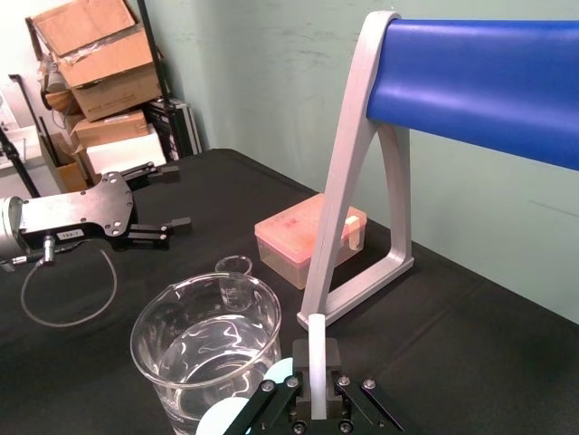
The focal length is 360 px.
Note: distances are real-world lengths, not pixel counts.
As the crow flies, the spot at pixel 166,36 to the spot at pixel 404,314 is 1626 mm.
Of the spot at pixel 404,314 and the spot at pixel 72,116, the shallower in depth is the spot at pixel 404,314.
In terms of distance to the camera, between the spot at pixel 304,123 and the spot at pixel 182,297 the larger belongs to the spot at pixel 304,123.
Seen from the camera, the spot at pixel 99,230 lies at a depth of 336 mm.
Seen from the camera, the spot at pixel 91,371 lies at a depth of 339 mm.
